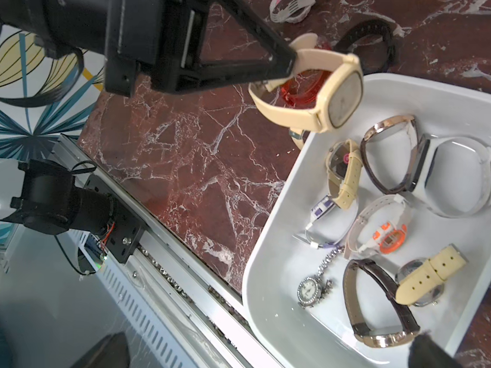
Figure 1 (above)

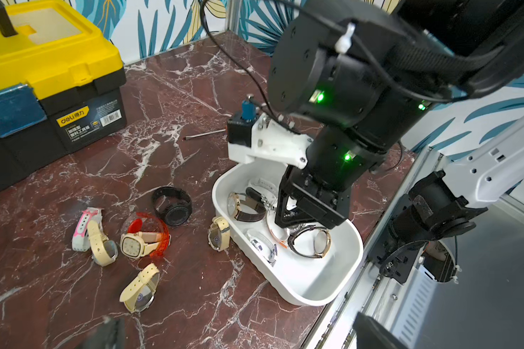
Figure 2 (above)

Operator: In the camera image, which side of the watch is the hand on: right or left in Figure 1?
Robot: left
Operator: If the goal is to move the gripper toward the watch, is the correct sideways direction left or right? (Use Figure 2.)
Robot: left
